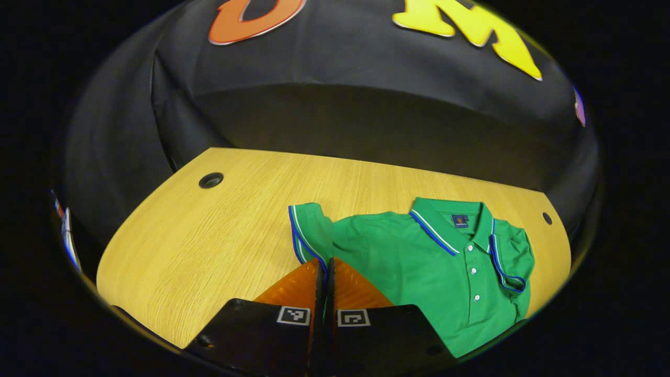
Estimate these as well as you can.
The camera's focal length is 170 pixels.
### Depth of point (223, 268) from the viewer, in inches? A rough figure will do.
6 inches

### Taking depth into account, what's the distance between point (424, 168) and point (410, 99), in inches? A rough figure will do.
7 inches

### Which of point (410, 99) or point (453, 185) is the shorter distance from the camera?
point (410, 99)

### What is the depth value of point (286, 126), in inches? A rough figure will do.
11 inches

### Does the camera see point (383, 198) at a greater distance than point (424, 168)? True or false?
false

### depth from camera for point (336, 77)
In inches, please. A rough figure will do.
8 inches

